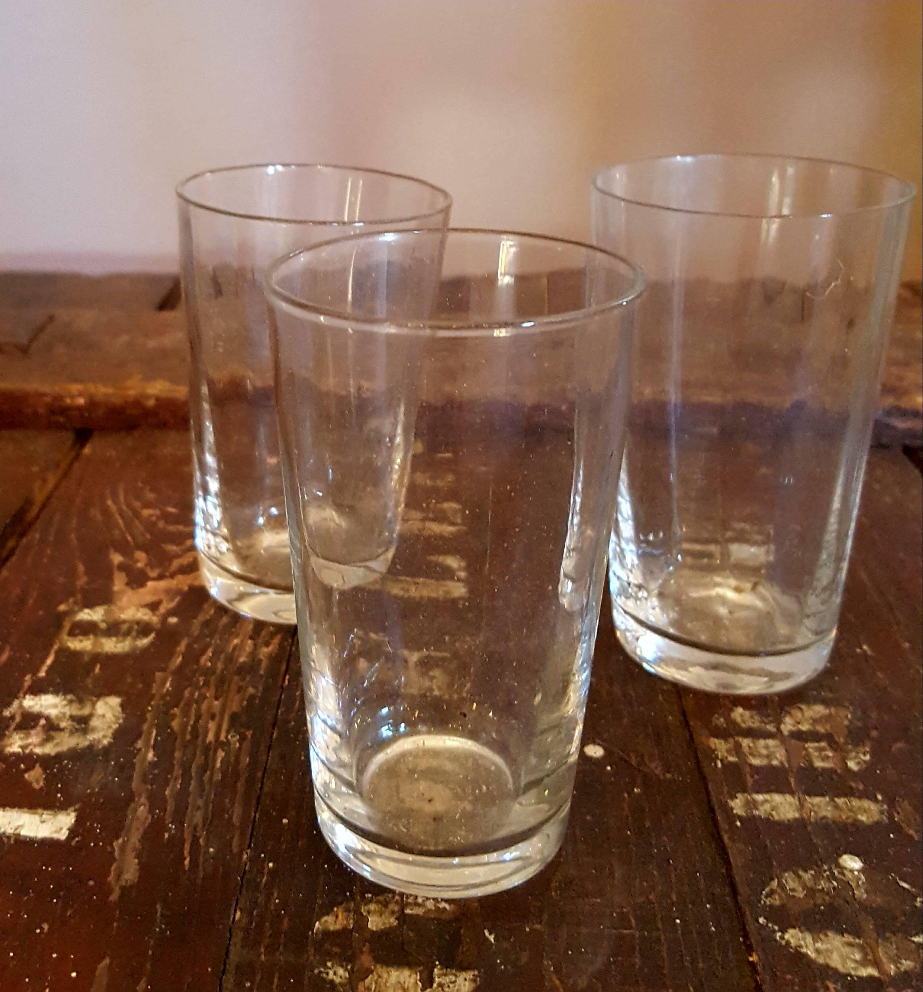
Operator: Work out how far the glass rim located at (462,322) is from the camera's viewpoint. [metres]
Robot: 0.276 metres
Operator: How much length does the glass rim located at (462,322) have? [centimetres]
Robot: 6.8 centimetres
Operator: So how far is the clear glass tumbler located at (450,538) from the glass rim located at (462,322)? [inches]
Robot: 2.0 inches
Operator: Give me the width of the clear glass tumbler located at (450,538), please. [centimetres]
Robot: 6.4 centimetres
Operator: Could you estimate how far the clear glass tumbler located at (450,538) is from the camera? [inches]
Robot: 12.2 inches
